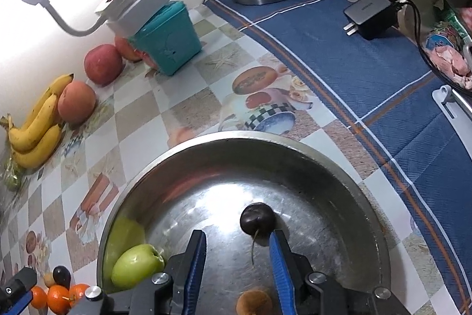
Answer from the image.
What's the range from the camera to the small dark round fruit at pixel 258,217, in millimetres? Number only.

159

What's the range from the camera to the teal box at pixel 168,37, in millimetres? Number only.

231

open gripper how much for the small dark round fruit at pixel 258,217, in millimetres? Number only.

26

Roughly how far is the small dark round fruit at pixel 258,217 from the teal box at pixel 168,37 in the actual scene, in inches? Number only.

9.4

